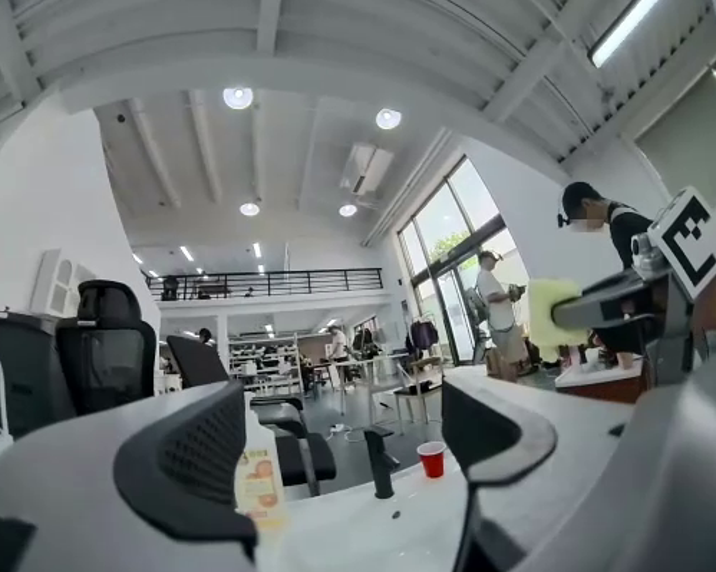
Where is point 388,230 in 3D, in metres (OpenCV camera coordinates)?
(0.970, -1.784, 6.750)

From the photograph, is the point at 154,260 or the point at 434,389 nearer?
the point at 434,389

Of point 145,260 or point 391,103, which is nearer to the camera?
point 391,103

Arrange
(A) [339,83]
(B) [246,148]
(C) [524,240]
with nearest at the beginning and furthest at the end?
(A) [339,83] < (C) [524,240] < (B) [246,148]

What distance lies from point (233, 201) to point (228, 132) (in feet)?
7.278

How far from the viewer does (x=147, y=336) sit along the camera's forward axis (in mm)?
560

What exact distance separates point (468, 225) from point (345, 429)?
14.474ft

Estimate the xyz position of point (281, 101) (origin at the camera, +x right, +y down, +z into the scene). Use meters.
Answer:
(-1.497, -3.749, 3.379)

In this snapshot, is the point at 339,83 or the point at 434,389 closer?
the point at 339,83

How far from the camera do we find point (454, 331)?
5.039 m

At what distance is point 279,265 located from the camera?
635.6 cm

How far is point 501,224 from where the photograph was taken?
3635mm

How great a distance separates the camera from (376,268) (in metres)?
7.221

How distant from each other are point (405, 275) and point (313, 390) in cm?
396.6

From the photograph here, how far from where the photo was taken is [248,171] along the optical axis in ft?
15.887

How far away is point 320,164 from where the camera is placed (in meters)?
5.038

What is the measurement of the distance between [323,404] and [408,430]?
209.9 centimetres

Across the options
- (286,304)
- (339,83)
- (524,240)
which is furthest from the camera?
(286,304)

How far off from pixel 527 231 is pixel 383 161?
11.380ft

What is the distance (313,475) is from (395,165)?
20.291 feet

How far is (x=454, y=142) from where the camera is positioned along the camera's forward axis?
13.012 feet

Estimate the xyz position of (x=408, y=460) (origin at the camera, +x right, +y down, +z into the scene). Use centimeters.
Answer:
(36.9, 124.6, 130.3)

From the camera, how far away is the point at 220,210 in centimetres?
540.5
